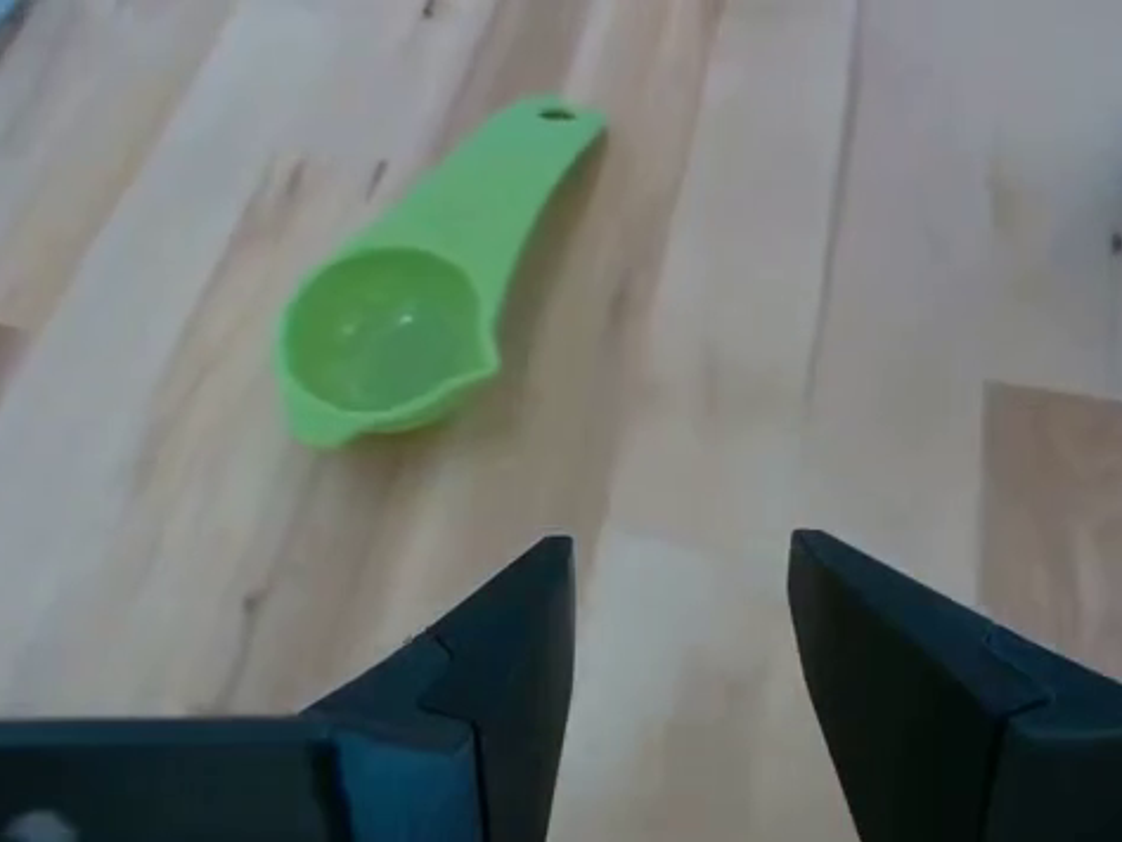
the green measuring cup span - 9.2 cm
